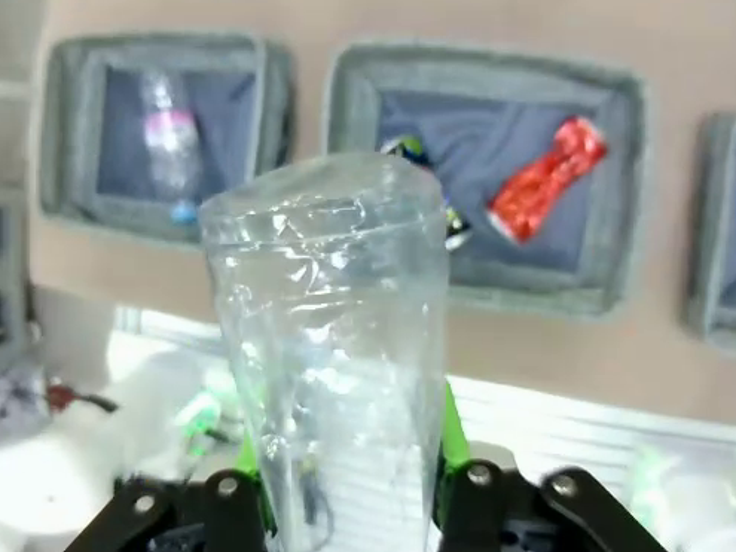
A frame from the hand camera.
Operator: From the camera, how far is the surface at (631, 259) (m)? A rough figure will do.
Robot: Estimated at 0.44 m.
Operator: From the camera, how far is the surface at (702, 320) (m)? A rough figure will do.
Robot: Estimated at 0.43 m.
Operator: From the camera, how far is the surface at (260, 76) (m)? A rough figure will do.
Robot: Estimated at 0.48 m.
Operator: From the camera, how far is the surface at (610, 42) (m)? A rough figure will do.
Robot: Estimated at 0.47 m.
